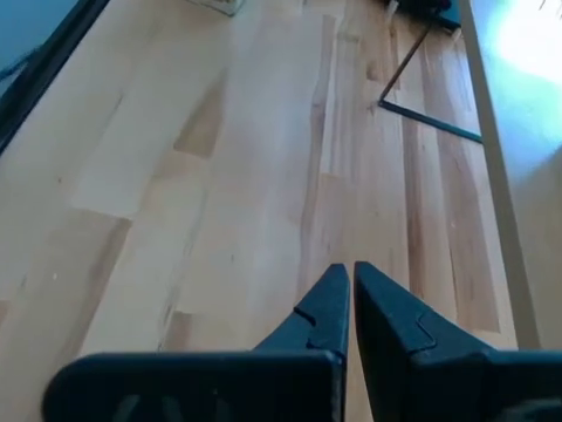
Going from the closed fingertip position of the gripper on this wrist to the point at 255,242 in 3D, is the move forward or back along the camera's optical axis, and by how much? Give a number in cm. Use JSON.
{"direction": "forward", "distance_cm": 18.5}

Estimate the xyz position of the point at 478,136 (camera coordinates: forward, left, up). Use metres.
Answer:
(0.431, -0.235, 0.089)

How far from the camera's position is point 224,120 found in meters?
0.347

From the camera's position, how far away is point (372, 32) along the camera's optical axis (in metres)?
0.488

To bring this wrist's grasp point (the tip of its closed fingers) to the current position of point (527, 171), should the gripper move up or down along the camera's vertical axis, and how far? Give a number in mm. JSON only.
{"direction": "up", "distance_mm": 40}

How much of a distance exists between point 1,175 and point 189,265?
137 millimetres

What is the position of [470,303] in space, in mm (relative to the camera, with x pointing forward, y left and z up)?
(312, -163, -79)

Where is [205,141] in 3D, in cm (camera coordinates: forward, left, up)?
(32.9, 6.3, 5.9)

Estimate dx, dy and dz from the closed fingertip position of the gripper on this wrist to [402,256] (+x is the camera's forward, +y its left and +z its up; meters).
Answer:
(0.213, -0.084, -0.020)

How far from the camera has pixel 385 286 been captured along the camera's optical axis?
8.4cm

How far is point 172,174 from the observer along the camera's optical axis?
0.305 metres

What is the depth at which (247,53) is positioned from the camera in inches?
15.75

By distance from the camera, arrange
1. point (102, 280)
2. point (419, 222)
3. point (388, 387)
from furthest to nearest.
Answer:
point (419, 222) → point (102, 280) → point (388, 387)

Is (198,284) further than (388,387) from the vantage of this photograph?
Yes

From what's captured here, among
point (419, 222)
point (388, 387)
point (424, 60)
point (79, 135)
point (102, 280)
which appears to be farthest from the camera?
point (424, 60)

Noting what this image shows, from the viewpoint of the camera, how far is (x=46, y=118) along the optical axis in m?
0.302

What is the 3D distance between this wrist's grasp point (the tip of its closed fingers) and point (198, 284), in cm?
17.9

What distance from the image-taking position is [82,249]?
0.260 meters

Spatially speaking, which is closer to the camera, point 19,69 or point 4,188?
point 4,188

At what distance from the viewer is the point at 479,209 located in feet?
1.226

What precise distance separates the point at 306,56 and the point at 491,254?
0.286m

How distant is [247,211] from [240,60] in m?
0.177

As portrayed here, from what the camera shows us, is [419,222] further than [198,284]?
Yes

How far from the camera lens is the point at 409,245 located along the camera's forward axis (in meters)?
0.328

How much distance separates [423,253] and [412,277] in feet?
0.092

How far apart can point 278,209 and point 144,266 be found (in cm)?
10.9

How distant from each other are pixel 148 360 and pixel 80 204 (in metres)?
0.269
